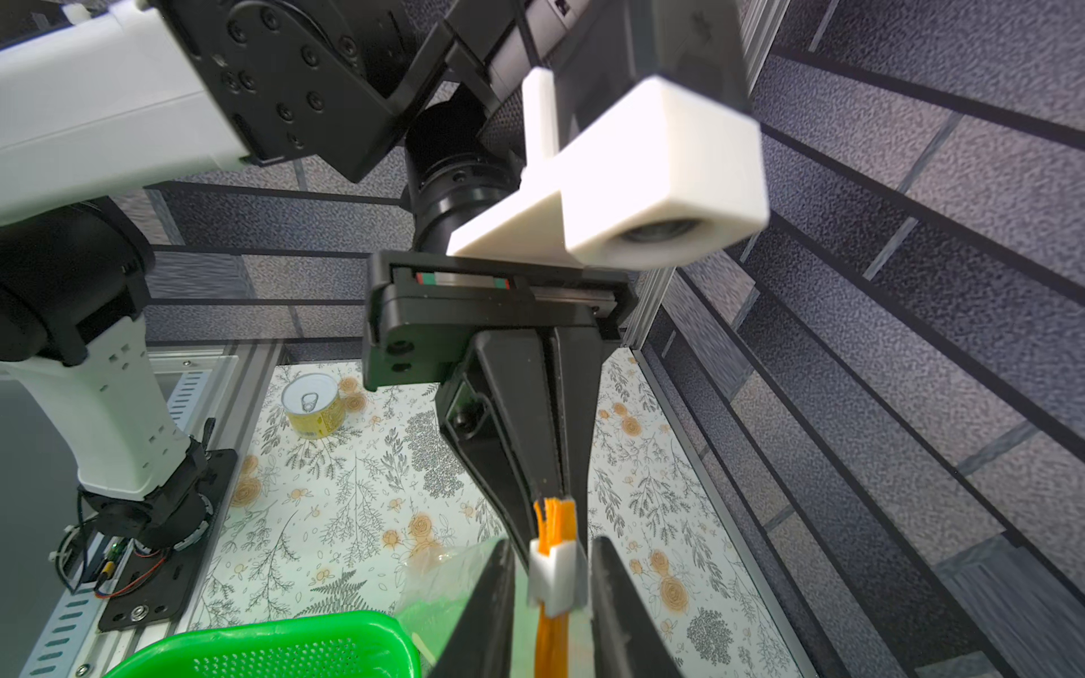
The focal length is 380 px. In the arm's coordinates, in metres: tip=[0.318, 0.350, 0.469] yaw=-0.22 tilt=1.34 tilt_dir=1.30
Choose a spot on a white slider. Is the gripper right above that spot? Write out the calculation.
White slider: pixel (552, 577)
Where the gripper would land: (543, 573)
Error right in the picture: about 0.002 m
Error up in the picture: about -0.001 m
Picture right, in the arm's axes = (cos(yaw), sin(yaw)) = (cos(-0.22), sin(-0.22)) = (0.976, -0.218)
Picture up, in the arm's axes = (-sin(yaw), cos(yaw)) = (0.218, 0.976)
Move = error right * picture right + error up * picture up = 0.002 * (0.976, -0.218) + (-0.001) * (0.218, 0.976) = (0.002, -0.001) m
New position = tip + move = (0.318, 0.350) + (0.002, -0.001) = (0.320, 0.349) m
Distance to move = sqrt(0.002^2 + (-0.001)^2) = 0.002 m
Lined up (within 0.02 m)? 0.002 < 0.02, so yes
